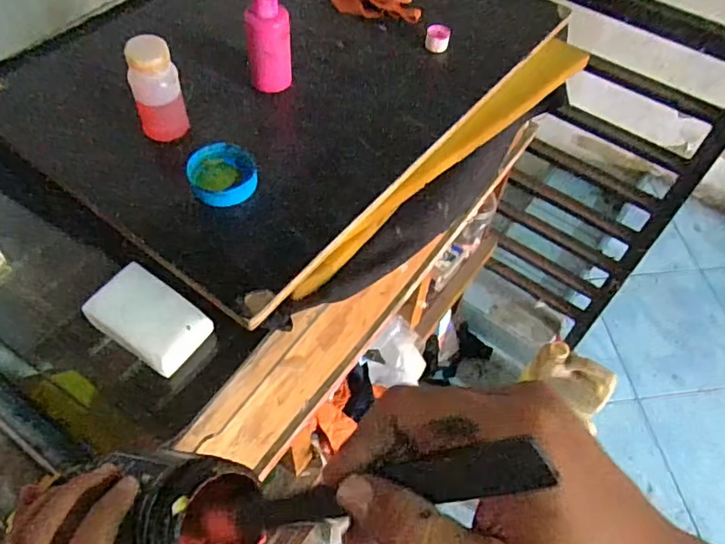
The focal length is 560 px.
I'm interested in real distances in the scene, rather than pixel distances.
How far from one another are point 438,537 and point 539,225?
132.6cm

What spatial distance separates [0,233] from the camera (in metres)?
0.693

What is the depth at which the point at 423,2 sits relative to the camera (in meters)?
0.708

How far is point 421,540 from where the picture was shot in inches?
6.66

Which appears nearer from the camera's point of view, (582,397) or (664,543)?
(664,543)

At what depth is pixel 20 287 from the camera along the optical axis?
687mm

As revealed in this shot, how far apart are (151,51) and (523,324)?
124.6 centimetres

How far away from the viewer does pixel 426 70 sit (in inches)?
25.65

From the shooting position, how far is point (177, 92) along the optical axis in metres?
0.522

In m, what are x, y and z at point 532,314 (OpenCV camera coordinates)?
(0.453, 0.112, 1.495)

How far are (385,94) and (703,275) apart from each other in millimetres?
1540

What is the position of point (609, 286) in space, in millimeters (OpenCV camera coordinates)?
(575, 34, 1312)

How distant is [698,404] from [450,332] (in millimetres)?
731

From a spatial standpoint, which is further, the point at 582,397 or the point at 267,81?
the point at 582,397

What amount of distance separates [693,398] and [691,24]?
1.077 meters

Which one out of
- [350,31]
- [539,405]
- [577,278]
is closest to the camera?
[539,405]

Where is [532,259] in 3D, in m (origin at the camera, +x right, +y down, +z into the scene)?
(0.439, -0.034, 1.456)

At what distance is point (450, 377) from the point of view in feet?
5.087

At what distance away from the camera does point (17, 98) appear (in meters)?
0.572

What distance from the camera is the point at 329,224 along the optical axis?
0.502m

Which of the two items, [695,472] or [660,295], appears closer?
[695,472]

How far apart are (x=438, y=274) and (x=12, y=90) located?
791 mm

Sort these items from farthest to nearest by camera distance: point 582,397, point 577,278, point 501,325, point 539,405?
point 501,325
point 577,278
point 582,397
point 539,405
